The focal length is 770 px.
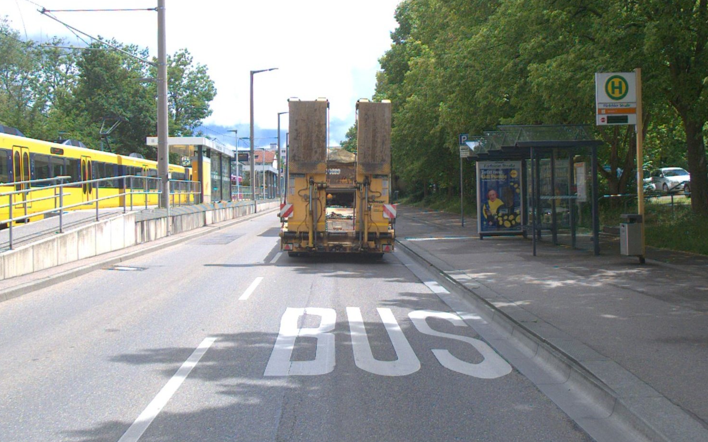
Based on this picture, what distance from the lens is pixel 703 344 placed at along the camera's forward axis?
7.01m

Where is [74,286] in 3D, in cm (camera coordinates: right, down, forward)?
(-455, 102, 1258)

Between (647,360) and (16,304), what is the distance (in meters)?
8.11

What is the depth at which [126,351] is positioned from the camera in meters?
7.58

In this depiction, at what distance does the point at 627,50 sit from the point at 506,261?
525 cm

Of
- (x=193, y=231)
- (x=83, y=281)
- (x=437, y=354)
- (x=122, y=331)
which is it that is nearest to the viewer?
(x=437, y=354)

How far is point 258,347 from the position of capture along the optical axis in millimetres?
7764

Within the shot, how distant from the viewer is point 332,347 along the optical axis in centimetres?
778

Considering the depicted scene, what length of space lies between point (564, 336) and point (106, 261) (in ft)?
36.0

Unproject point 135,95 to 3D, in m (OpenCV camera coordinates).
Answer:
(-17.66, -9.64, 61.79)

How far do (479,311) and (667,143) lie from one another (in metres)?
22.6

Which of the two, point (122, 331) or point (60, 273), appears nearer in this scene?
point (122, 331)

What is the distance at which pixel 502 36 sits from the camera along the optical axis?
19.5m

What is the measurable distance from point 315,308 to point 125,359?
3.56 m

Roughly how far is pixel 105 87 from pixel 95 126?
26.7 feet

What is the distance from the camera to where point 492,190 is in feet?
73.6

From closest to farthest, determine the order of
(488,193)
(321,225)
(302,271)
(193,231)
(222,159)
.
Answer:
(302,271) → (321,225) → (488,193) → (193,231) → (222,159)

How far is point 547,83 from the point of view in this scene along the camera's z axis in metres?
16.0

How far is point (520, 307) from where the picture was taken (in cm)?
947

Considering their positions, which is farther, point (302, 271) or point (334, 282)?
point (302, 271)

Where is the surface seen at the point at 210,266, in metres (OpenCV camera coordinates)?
(-3.02, 0.91, 16.24)

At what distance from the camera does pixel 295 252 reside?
16.7m

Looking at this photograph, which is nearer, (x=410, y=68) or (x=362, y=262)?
(x=362, y=262)
